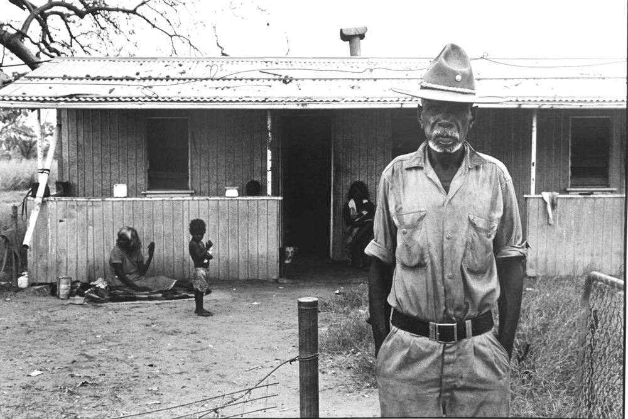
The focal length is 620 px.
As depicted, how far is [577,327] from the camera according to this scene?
5.61 meters

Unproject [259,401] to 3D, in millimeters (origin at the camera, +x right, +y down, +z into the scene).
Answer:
(-416, 1451, 4723)

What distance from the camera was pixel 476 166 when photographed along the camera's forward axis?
2.51 metres

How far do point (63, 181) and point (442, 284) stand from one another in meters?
9.43

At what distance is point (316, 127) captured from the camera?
11922mm

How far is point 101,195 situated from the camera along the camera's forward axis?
1048 cm

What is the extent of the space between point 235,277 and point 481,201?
738 centimetres

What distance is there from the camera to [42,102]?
8773mm

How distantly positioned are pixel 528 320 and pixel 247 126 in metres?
6.32

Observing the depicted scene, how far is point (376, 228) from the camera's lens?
2.63 metres

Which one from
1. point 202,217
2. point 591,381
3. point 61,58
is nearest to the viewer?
point 591,381

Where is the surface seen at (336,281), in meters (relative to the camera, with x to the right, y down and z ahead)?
(0.34, 1.10, 9.55)

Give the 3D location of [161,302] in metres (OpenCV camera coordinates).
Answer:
(-2.02, 1.23, 8.23)

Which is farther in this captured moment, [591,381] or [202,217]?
[202,217]

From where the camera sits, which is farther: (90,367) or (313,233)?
(313,233)

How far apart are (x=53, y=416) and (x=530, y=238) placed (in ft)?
23.4

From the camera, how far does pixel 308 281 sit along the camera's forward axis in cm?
952

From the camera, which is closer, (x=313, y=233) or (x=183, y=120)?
(x=183, y=120)

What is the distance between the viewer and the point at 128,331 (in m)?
6.77

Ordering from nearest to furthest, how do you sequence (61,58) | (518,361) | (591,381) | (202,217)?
(591,381), (518,361), (202,217), (61,58)

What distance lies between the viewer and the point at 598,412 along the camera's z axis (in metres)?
3.95

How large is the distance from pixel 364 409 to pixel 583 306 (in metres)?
1.69

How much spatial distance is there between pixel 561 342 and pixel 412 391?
11.0 feet
